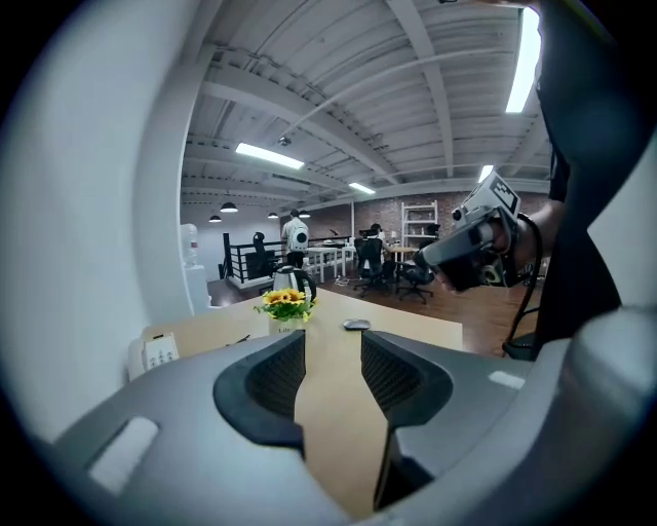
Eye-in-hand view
1. How far away does point (425, 332) sit from the point where this was shot (feet)? Leave out the unit.
1.6
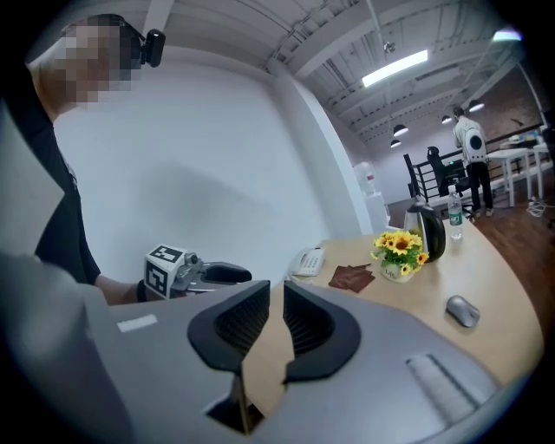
2. How far away does point (371, 223) sit from the point where this was shot (feet)? Leave out the unit.
4.9
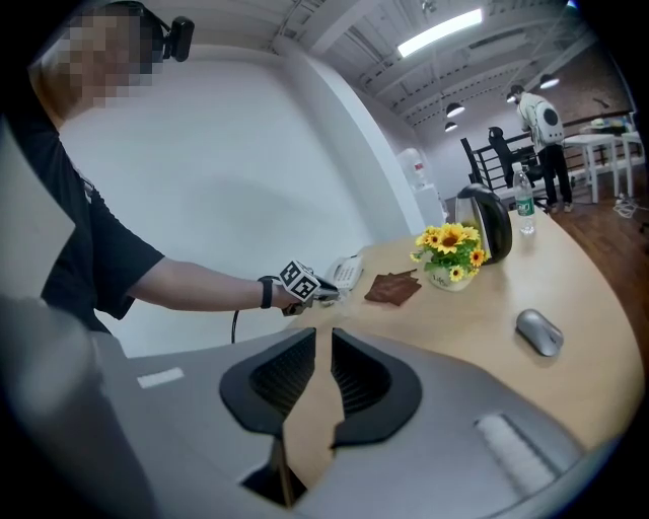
3. How far away does point (390, 303) sit from the point where this was shot (feet)? Leave out the unit.
1.5
